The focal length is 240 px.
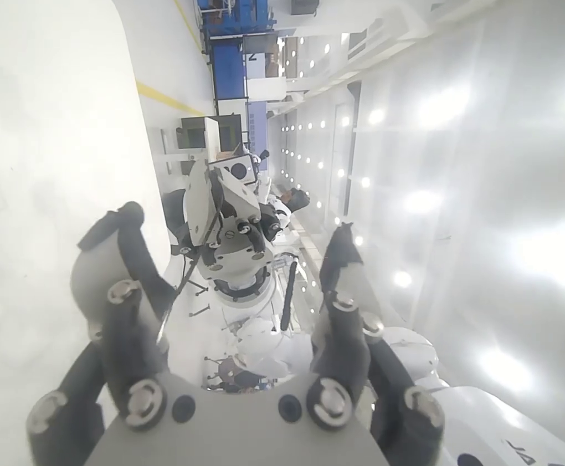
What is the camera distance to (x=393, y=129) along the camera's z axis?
514.5 cm

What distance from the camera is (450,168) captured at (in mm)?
4213

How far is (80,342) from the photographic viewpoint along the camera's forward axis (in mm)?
296

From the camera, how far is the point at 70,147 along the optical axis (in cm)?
30.3

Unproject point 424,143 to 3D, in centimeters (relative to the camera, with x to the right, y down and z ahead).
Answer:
(228.9, -150.4, 458.5)

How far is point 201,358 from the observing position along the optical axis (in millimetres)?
3644

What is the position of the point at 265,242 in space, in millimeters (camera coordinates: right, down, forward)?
(-17, 8, 210)

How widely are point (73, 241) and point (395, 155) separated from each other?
5581 millimetres

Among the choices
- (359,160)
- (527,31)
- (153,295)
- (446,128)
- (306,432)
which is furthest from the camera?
(359,160)

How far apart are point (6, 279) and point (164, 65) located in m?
3.584

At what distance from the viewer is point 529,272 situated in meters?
3.449

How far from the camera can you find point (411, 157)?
482.1cm

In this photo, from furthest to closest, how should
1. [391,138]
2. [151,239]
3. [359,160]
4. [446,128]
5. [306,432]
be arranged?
[359,160], [391,138], [446,128], [151,239], [306,432]

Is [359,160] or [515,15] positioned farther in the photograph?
[359,160]

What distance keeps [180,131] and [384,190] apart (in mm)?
4109

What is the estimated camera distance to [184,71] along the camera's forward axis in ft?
12.389

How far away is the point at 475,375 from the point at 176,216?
15.525 ft

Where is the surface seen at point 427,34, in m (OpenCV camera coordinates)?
(2.280, -3.230, 4.462)

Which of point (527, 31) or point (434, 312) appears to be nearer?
point (527, 31)

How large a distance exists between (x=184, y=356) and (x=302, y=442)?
3.421m

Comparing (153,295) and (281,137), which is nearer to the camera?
(153,295)

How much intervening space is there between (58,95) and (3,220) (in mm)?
195

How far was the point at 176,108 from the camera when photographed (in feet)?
10.648
